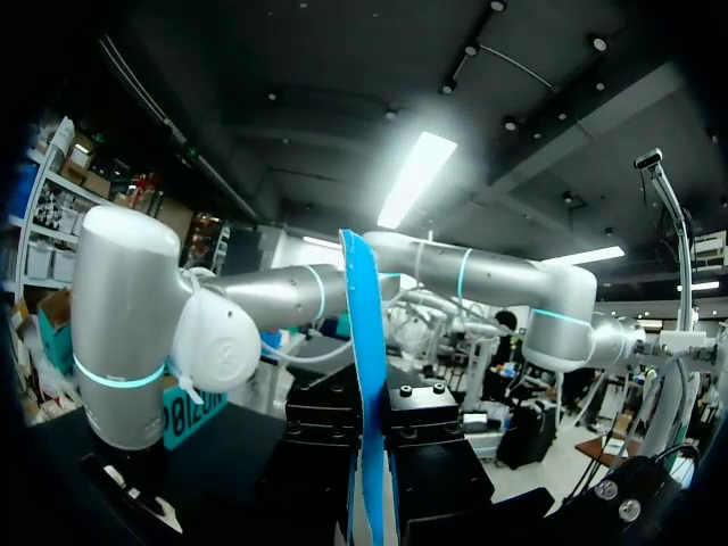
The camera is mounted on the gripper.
1. What's the 3D distance point column 316, row 130 to point column 315, row 246? (in feet)
8.5
2. Estimate the distance that separates point column 206, row 192 and point column 559, row 316. (in feet)
15.6
3. Compute the depth of point column 559, row 316 in camera coordinates. (in feet)
1.0
4. Which of point column 491, row 97 and point column 282, row 149 is at the greater distance from the camera?
point column 282, row 149
5. Which of point column 316, row 130 and point column 577, row 249 is the camera farther from?
point column 577, row 249
6. Distance of point column 315, row 246 from the lens? (in feet)
14.9
7. What's the camera's distance to point column 206, row 192? (in feet)
11.0
